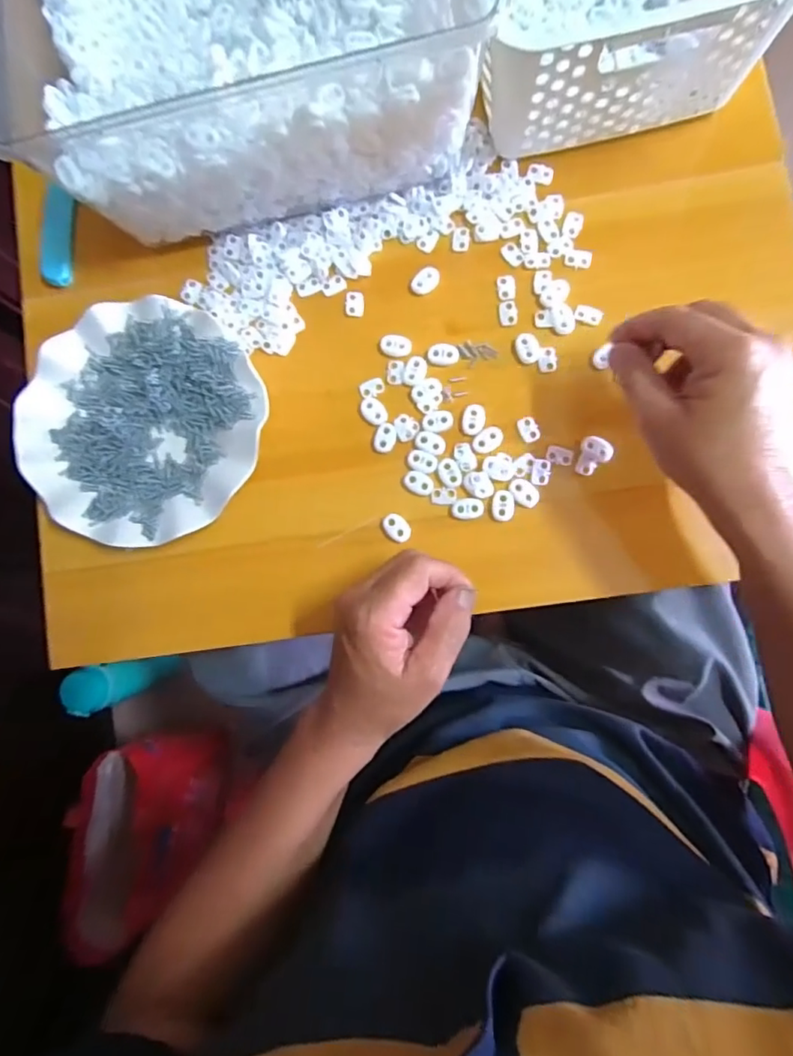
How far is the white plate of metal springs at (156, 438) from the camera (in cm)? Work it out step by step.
Opposite edges: (12, 415), (268, 415)
True size ≈ 19.4 cm
Size in pixels = 268 − 12 = 256 px
Focal length ≈ 560 px
Distance from the camera = focal length × true size / size in pixels = 560 × 19.4 / 256 = 42.4 cm
